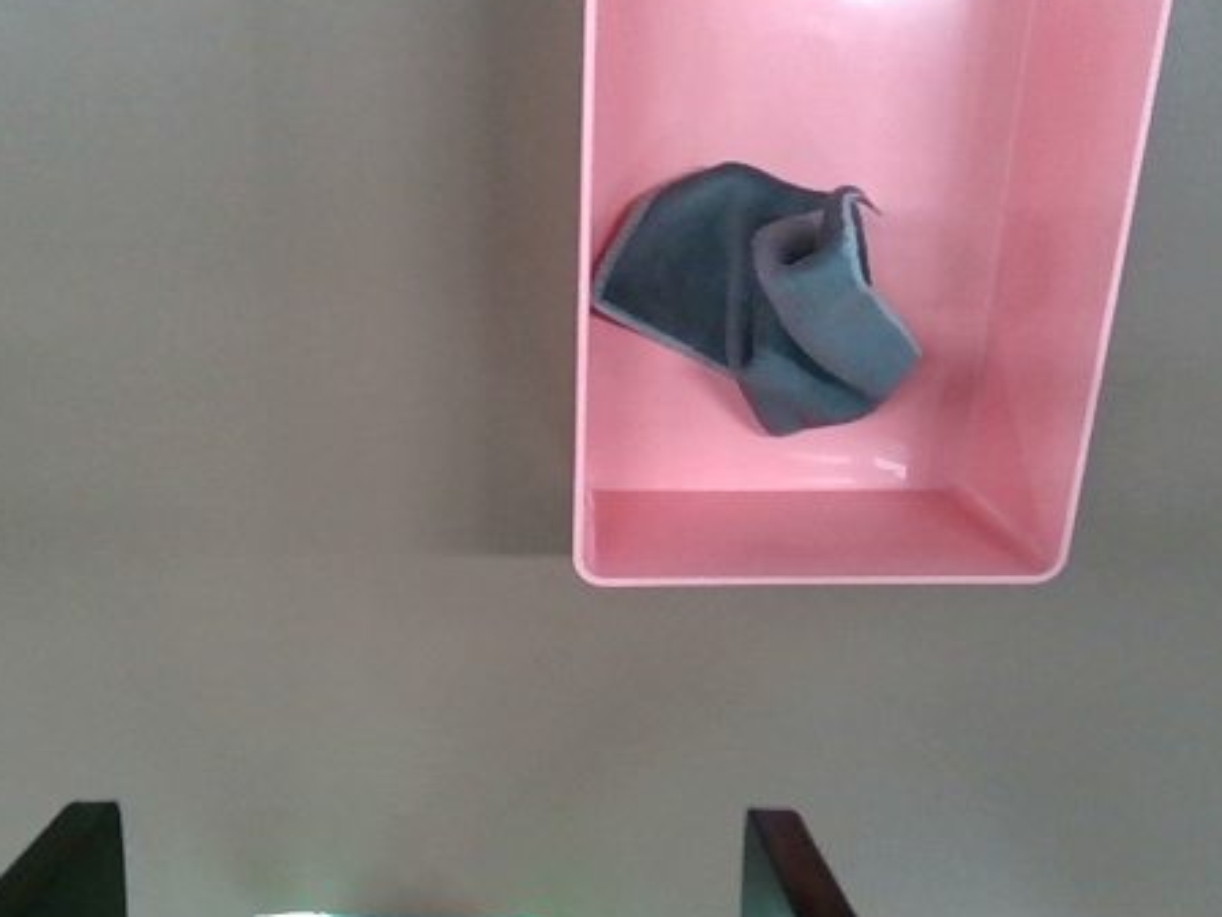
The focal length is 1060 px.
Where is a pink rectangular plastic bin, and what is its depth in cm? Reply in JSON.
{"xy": [923, 23], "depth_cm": 52.3}
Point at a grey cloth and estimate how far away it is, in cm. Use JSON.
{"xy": [735, 266], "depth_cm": 54.5}
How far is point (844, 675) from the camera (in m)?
0.64
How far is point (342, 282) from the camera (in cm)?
56.2
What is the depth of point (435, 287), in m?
0.56
